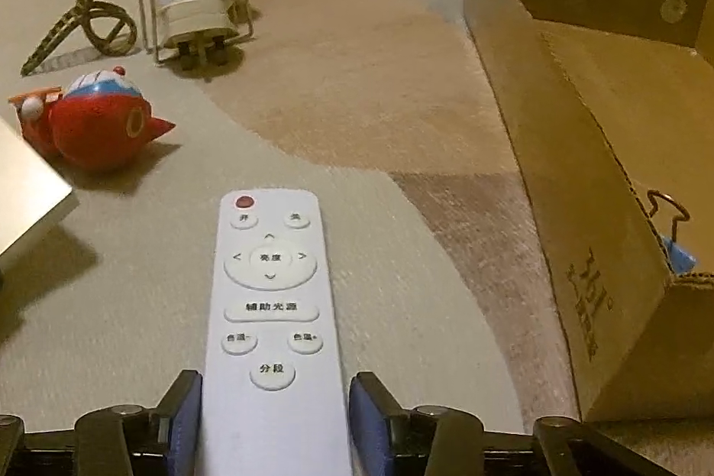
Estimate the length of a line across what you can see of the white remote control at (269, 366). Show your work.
Physical size ~ 3.4 cm
Endpoints: (205, 366), (340, 366)
Apparent size = 340 - 205 = 135 px
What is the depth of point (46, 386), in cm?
17.1
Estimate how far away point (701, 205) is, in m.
0.220
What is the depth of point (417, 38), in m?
0.348
